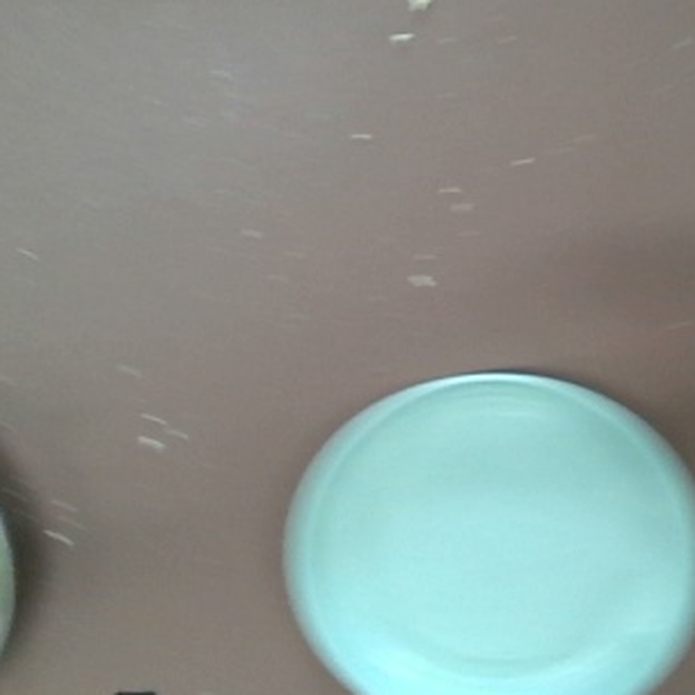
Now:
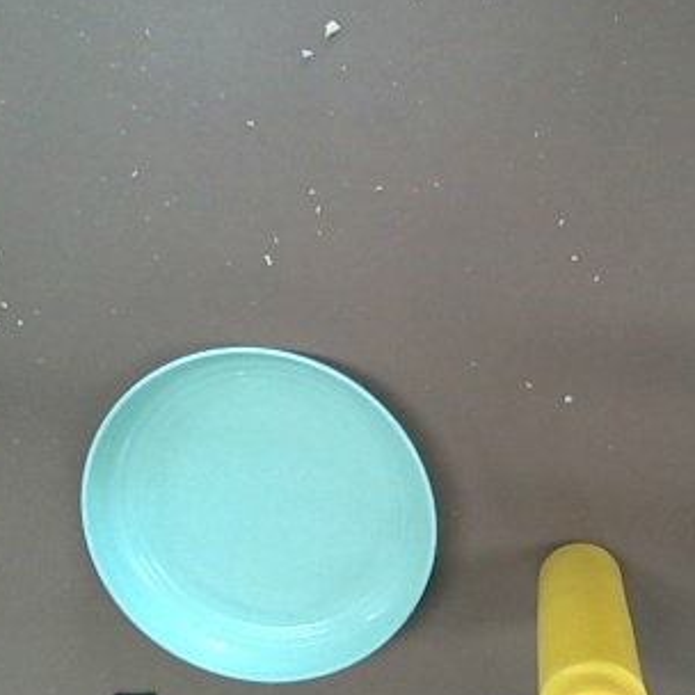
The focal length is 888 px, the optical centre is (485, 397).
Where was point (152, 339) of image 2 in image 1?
[320, 406]
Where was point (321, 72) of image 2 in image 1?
[424, 52]
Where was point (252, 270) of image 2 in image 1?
[410, 298]
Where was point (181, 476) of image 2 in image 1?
[394, 543]
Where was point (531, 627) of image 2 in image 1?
out of view
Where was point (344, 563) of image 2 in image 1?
[595, 584]
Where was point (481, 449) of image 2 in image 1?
out of view
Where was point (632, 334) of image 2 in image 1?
out of view
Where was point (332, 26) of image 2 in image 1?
out of view
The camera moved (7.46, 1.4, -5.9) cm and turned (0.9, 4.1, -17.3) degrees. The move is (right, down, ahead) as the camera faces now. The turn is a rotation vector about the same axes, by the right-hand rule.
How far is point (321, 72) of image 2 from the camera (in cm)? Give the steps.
Same point in image 1: (424, 52)
Lens distortion: small
Without the rotation = (424, 52) rotated by (-0.9, -4.1, 17.3) degrees = (465, 55)
Disparity in x = 465 - 321 = 144 px
Pixels from centre = 465 - 485 = -20 px
Depth = (focal length * move right - pixels from centre * move ahead) / disparity = (888 * 7.46 - (-20) * (-5.9)) / 144 = (6624.48 - 118) / 144 = 6506.48 / 144 = 45.2 cm
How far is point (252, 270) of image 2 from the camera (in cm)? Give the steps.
Same point in image 1: (410, 298)
Lens distortion: small
Without the rotation = (410, 298) rotated by (-0.9, -4.1, 17.3) degrees = (378, 284)
Disparity in x = 378 - 252 = 126 px
Pixels from centre = 378 - 485 = -107 px
Depth = (focal length * move right - pixels from centre * move ahead) / disparity = (888 * 7.46 - (-107) * (-5.9)) / 126 = (6624.48 - 631.3) / 126 = 5993.18 / 126 = 47.6 cm
